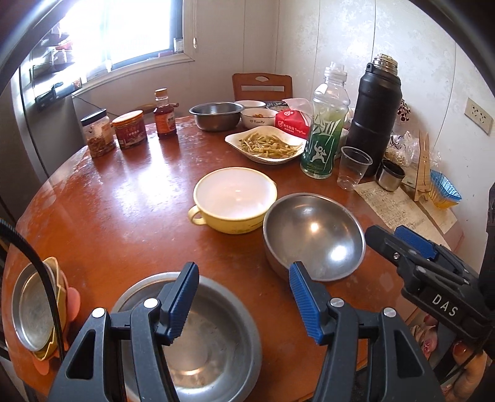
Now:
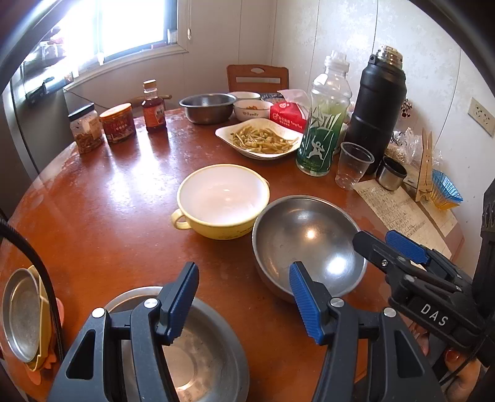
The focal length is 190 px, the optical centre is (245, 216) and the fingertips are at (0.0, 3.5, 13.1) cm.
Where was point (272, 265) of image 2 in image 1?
[281, 255]
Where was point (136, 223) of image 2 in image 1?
[153, 220]
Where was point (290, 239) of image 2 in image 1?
[296, 232]
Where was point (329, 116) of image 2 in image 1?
[330, 123]
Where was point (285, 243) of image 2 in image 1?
[291, 236]
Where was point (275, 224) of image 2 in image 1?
[282, 219]
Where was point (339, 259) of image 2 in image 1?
[341, 249]
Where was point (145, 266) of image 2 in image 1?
[162, 258]
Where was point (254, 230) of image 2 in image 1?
[264, 224]
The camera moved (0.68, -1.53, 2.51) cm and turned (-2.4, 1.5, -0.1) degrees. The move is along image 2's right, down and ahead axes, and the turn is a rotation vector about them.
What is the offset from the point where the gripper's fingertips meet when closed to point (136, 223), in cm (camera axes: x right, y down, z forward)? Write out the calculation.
Match in image 1: (153, 220)
Lens distortion: too large to triangulate
Estimated depth ≈ 24.8 cm
Right of the camera ≈ -16.1 cm
Down from the camera ≈ 1.0 cm
Offset = (right, down, depth) − fingertips = (-16.1, 1.0, 24.8) − (0.0, 3.5, 13.1) = (-16.1, -2.5, 11.7) cm
If I closed now, would that point be between the fingertips? no
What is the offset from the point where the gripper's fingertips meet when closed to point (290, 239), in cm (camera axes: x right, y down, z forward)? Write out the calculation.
Match in image 1: (296, 232)
Lens distortion: small
Corrected for the turn = (296, 232) rotated by (2.4, -1.5, 0.1) degrees = (291, 224)
Shift in y = 224 − 239 = -15 px
Pixels from centre = 224 − 216 = 8 px
Depth = (focal length × move down − pixels from centre × move ahead) ÷ shift = (190 × (-1.53) − 8 × 2.51) ÷ (-15) = (-290.7 − 20.08) ÷ (-15) = -310.78 ÷ (-15) = 20.7 cm
Right of the camera = (x − centre x) × depth ÷ focal length = (290 − 245) × 20.7 ÷ 190 = 4.9 cm
Down from the camera = (y − centre y) × depth ÷ focal length = (239 − 216) × 20.7 ÷ 190 = 2.5 cm
Offset = (right, down, depth) − fingertips = (4.9, 2.5, 20.7) − (0.0, 3.5, 13.1) = (4.9, -1.0, 7.6) cm
If I closed now, would that point be between the fingertips? no
